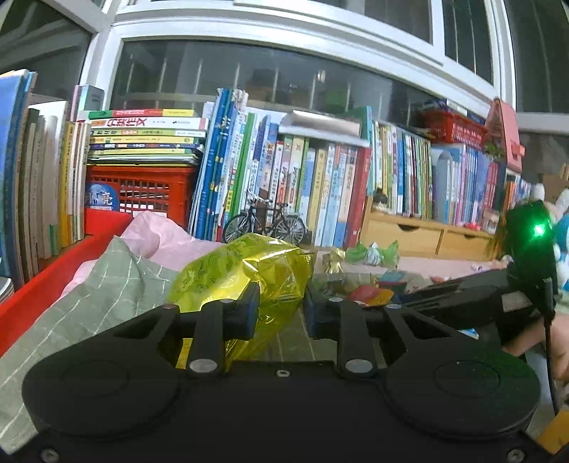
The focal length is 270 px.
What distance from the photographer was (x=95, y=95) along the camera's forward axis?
521 millimetres

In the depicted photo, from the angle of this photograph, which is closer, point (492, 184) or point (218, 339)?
point (218, 339)

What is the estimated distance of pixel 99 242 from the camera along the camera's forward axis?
29.2 cm

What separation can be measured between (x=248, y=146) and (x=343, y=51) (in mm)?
450

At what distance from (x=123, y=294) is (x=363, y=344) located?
254 mm

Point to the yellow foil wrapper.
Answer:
(242, 274)

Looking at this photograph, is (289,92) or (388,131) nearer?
(388,131)

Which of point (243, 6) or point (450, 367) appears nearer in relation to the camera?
point (450, 367)

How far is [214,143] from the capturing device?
46.6cm

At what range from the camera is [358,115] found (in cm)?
57.7

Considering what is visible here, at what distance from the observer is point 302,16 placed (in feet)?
1.868

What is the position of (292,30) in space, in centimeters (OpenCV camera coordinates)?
(2.9, -54.9, 60.9)

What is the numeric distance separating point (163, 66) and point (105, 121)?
384mm

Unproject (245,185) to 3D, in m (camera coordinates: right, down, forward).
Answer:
(-0.072, -0.079, 0.521)

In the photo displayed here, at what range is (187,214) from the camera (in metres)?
0.486

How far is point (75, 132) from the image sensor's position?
1.088 feet

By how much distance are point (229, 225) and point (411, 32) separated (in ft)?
2.684

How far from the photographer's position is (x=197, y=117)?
1.476ft
